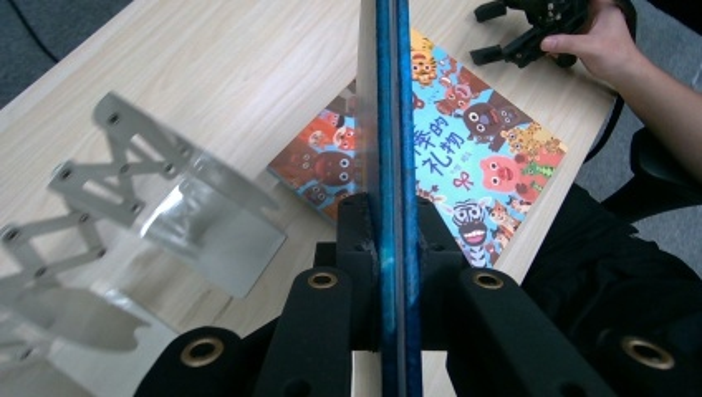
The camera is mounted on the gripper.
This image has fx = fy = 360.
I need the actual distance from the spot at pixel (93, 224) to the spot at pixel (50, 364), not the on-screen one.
roughly 15.5 cm

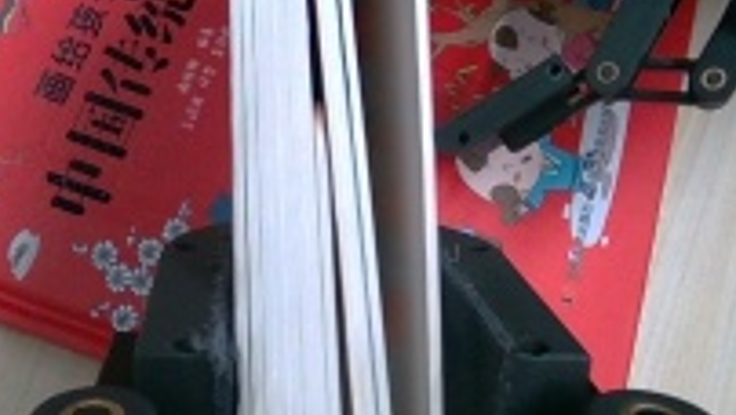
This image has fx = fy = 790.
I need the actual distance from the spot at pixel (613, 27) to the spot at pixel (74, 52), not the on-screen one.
roughly 13.8 cm

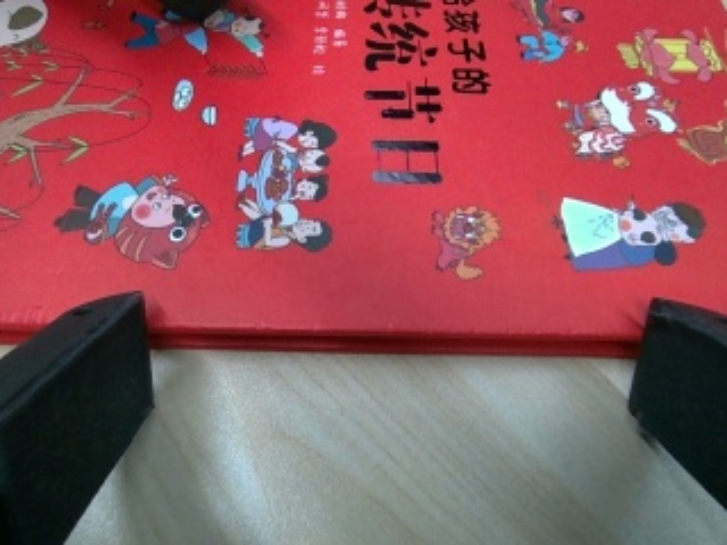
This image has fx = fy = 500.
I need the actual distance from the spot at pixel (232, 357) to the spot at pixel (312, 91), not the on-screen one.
roughly 6.6 cm

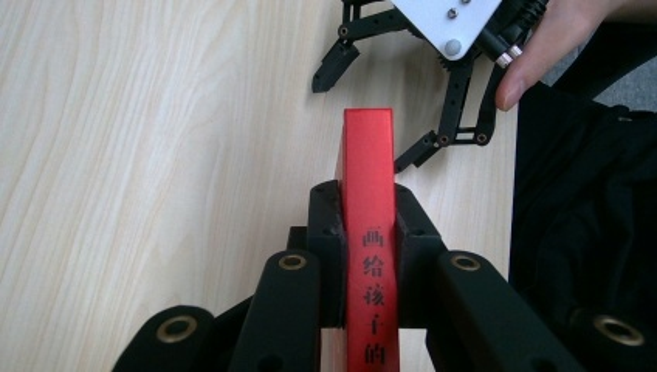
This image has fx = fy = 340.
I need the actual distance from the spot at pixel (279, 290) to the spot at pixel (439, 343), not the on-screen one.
roughly 3.8 cm

